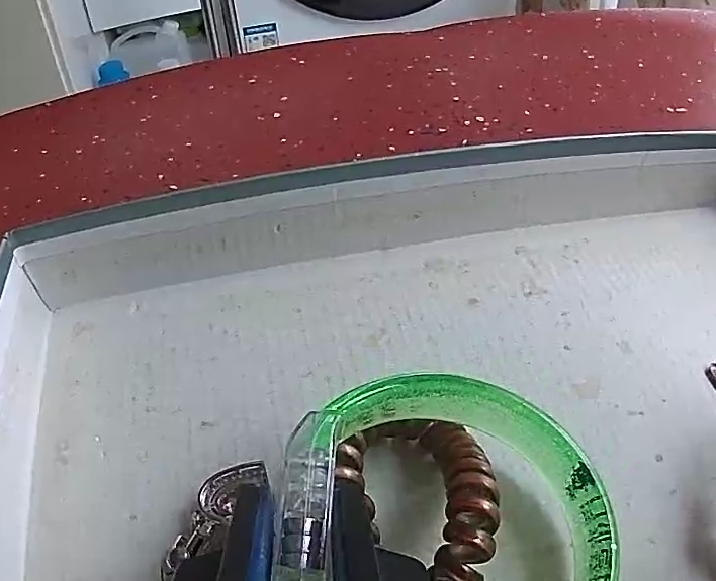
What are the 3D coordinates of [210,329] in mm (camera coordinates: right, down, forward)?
(-44, 12, 182)

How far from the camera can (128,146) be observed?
0.875ft

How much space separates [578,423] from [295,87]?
0.214 meters

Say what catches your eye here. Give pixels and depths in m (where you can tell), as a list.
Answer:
- tray (400, 221): 0.198 m
- green bangle (588, 524)

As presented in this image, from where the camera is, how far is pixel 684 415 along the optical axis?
15.5 cm

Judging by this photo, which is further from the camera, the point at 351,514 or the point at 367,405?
the point at 367,405

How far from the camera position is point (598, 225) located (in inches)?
8.33

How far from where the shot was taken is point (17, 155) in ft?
0.896

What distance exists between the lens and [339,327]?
0.181 meters

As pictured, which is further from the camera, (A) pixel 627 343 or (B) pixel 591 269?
(B) pixel 591 269

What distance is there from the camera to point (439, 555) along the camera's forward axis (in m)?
0.123

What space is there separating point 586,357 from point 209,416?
0.107 meters

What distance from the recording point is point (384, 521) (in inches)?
5.42

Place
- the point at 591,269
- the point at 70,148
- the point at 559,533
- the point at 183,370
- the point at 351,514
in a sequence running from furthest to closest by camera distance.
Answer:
the point at 70,148 → the point at 591,269 → the point at 183,370 → the point at 559,533 → the point at 351,514

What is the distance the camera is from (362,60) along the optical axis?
316 mm

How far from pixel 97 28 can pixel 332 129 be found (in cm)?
103.6

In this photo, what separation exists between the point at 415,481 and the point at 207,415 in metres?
0.058

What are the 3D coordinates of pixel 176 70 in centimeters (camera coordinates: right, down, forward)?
(-9.7, -12.3, 31.7)
